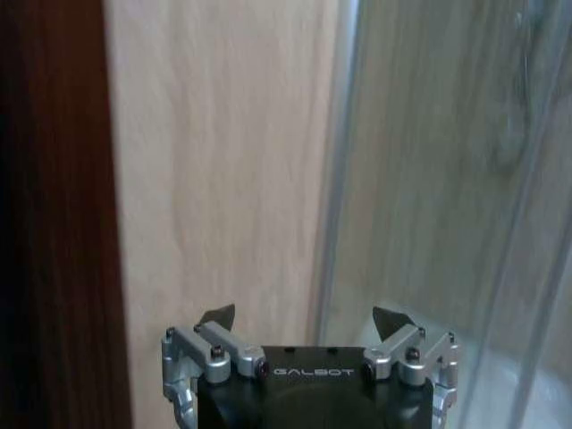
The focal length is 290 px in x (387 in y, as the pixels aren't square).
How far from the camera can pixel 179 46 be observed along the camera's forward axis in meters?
0.307

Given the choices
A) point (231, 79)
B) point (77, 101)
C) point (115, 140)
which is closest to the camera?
point (77, 101)

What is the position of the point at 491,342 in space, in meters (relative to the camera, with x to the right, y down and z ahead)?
(0.389, 0.179, 0.553)

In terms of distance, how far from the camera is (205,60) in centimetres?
33.6

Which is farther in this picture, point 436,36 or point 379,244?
point 379,244

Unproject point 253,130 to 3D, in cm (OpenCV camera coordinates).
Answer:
(-5.3, -9.8, 42.9)

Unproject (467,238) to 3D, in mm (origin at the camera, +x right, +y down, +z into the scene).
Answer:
(344, 28, 555)

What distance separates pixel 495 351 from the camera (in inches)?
21.84

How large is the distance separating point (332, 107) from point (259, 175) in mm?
240

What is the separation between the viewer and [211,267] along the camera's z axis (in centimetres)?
41.1

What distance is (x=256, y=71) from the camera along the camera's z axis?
0.409 meters

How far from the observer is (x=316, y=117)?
0.570m

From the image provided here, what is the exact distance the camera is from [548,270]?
19.87 inches

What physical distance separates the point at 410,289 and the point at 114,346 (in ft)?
1.828

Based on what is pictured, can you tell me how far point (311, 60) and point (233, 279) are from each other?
317 millimetres

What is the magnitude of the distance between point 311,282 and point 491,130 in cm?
43.3

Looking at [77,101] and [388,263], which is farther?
[388,263]

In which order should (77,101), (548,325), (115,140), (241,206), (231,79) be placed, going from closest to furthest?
(77,101) → (115,140) → (231,79) → (241,206) → (548,325)

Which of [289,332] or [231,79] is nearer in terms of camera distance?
[231,79]

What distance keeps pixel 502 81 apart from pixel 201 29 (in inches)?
19.40

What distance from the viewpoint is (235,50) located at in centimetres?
37.1

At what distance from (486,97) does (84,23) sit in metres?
0.582

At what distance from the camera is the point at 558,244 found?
49.3 cm
